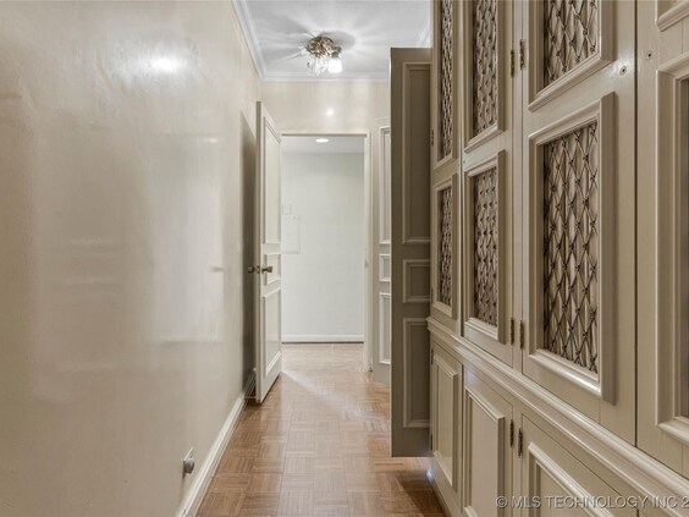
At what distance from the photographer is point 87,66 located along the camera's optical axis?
1.03 m

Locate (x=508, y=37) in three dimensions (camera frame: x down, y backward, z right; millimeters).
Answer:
(-584, -1267, 433)

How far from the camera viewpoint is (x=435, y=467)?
6.75 ft

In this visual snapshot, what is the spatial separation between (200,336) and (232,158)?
1.25 metres

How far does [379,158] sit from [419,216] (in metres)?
1.84

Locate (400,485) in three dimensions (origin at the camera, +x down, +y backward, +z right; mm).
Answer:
(1028, -2150, 250)

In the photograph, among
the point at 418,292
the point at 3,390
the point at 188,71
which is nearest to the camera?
the point at 3,390

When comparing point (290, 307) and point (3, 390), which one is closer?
point (3, 390)

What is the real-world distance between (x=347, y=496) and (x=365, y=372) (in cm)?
205

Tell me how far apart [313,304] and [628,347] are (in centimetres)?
480

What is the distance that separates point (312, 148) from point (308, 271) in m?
1.40

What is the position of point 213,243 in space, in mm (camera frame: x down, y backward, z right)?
(-72, -2308, -649)

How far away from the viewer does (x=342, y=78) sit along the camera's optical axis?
13.2 ft

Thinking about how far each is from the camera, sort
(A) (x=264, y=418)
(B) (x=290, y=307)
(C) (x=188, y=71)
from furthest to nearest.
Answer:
(B) (x=290, y=307)
(A) (x=264, y=418)
(C) (x=188, y=71)

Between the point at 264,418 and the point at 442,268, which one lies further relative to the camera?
the point at 264,418

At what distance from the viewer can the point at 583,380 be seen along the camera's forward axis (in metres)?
0.91

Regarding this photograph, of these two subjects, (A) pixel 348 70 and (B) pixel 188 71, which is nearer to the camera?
(B) pixel 188 71

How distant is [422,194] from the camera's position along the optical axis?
7.11 feet

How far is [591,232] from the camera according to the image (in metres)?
0.92

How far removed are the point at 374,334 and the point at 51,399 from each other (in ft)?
10.4

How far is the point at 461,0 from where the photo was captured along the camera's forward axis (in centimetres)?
167

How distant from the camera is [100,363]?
3.61ft

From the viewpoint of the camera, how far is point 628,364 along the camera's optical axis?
793 millimetres
